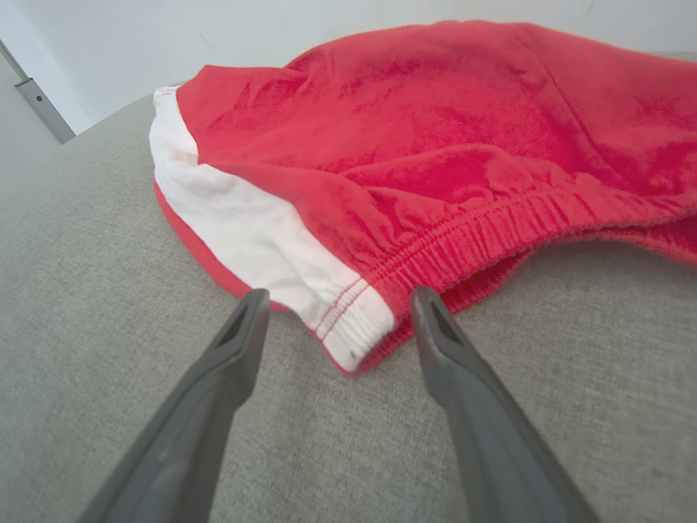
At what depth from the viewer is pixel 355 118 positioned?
20.4cm

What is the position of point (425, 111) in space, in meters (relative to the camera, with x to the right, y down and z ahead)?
(0.039, -0.074, 0.182)

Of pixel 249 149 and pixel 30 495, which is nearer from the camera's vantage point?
pixel 30 495

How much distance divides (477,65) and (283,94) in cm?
13.0

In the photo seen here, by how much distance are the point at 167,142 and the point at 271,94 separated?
0.260ft

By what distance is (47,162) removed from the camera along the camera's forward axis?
36.8 centimetres

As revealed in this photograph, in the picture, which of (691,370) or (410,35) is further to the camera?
(410,35)

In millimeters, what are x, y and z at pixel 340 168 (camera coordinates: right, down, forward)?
(-3, -45, 176)

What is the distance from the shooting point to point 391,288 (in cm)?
11.8

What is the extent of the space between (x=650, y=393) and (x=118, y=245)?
0.252 metres

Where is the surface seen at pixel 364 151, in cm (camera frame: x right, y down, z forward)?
(0.8, -5.4, 18.0)

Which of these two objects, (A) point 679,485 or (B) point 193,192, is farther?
(B) point 193,192

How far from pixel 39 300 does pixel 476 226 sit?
0.782ft

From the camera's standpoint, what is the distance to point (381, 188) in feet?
0.464

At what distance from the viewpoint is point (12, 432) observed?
0.149 metres

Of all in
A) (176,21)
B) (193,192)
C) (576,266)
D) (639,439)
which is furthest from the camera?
(176,21)

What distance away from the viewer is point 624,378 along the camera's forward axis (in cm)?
9.3

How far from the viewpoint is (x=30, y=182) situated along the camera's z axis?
34.0 cm

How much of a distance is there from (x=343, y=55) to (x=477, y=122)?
0.348ft

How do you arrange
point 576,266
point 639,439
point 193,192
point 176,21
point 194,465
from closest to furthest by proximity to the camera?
point 194,465
point 639,439
point 576,266
point 193,192
point 176,21

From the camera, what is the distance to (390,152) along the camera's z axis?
17.4cm

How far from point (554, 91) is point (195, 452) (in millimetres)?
178

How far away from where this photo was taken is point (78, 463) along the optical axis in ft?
0.423
